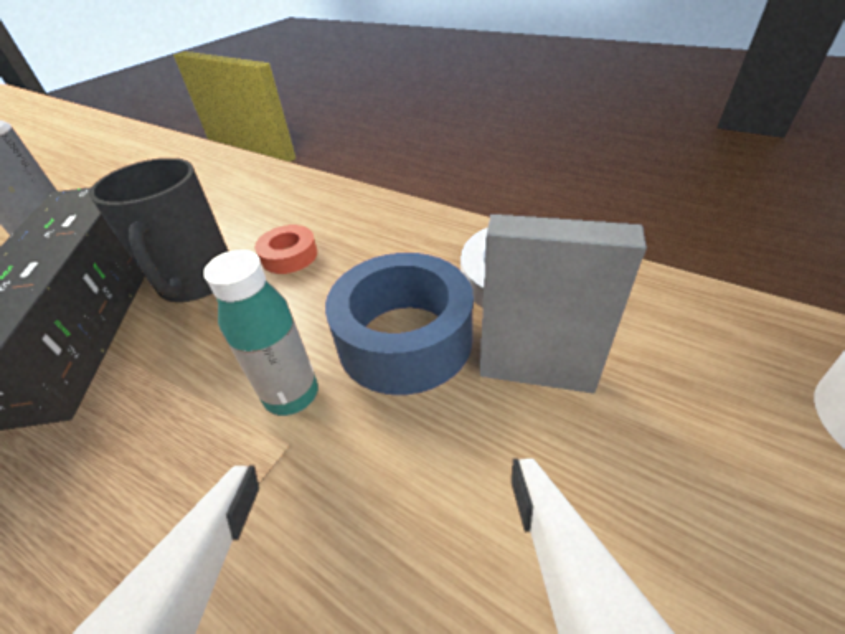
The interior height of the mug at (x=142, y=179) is 10.4 cm.
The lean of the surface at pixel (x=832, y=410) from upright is 3 degrees.
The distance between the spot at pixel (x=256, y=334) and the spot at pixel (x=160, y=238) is 17.8 cm.
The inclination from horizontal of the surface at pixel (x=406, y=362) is 90 degrees.
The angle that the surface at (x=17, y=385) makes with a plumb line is 0 degrees.
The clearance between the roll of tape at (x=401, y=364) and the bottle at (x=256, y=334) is 2.1 cm.
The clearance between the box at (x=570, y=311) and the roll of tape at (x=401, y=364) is 1.1 cm.
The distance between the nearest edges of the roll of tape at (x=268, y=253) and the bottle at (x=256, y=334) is 12.8 cm.
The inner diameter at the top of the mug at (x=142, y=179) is 7.5 cm.
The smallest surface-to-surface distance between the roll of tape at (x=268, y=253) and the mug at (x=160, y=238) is 2.5 cm.
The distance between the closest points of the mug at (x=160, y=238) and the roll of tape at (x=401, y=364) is 14.1 cm.
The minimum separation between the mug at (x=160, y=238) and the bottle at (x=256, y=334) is 11.6 cm.
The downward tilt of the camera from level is 44 degrees.
